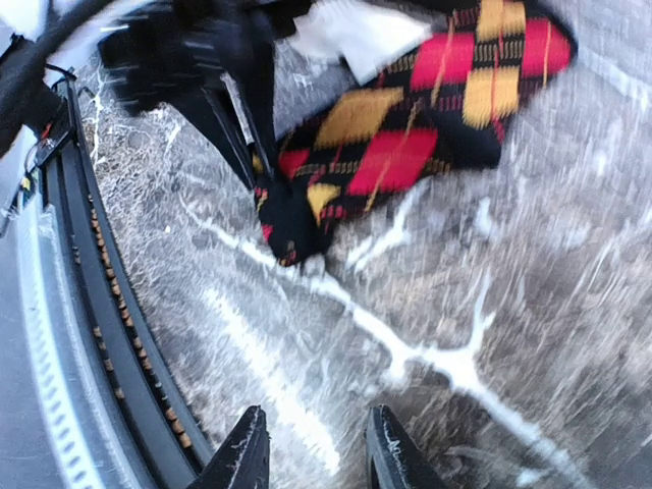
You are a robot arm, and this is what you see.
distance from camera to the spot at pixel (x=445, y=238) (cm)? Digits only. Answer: 15.3
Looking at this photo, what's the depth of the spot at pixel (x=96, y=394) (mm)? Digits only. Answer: 176
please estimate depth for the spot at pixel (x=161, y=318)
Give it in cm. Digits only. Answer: 18.5
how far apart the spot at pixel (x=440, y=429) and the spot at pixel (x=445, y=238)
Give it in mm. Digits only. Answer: 84
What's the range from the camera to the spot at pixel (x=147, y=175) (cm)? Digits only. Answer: 24.3
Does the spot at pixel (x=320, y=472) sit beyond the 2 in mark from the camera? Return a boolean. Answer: true
